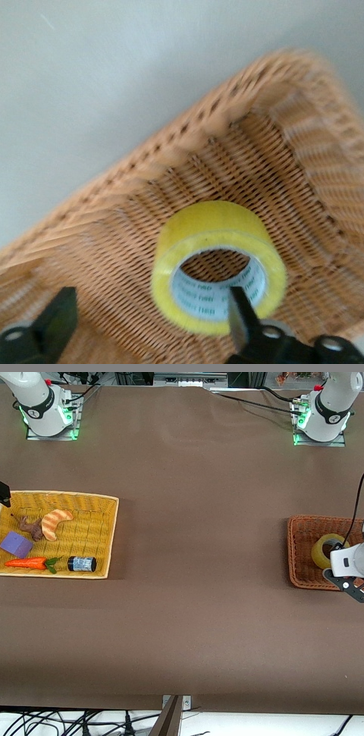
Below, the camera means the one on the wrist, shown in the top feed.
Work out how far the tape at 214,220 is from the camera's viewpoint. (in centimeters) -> 23.9 cm
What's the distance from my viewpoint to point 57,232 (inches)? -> 8.7 in
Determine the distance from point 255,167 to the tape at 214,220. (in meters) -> 0.061 m
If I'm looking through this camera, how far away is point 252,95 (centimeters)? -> 19.1 cm
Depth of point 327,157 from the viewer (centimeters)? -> 22.5 cm
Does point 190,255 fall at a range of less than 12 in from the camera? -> yes
